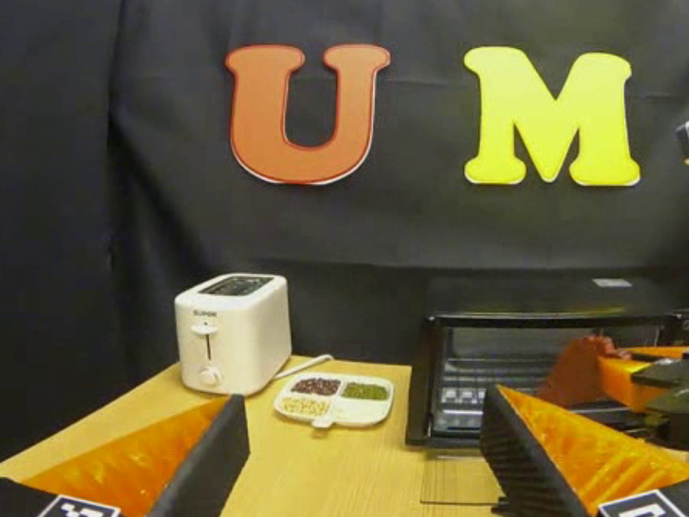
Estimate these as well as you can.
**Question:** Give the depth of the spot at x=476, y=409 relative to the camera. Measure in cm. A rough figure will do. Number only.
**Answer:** 52

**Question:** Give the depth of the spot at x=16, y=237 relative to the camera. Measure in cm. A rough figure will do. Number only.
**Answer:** 65

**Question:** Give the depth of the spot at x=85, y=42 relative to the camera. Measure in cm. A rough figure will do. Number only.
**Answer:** 70

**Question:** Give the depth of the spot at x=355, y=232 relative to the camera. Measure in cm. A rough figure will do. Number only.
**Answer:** 83

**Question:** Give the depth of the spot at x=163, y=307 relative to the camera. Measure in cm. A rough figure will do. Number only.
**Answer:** 93

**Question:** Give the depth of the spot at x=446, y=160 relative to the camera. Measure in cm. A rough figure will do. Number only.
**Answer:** 80

